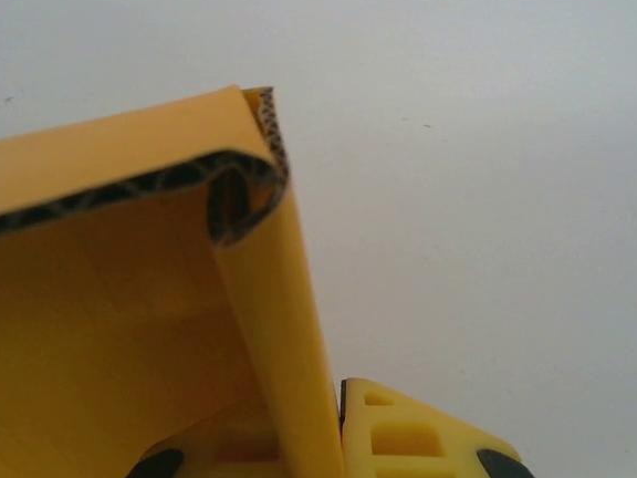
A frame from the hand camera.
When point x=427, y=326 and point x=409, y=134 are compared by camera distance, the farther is point x=409, y=134.
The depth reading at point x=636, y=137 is 0.176 metres.
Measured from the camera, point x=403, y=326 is 0.137 metres away.
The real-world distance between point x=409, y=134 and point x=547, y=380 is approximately 0.098 metres.
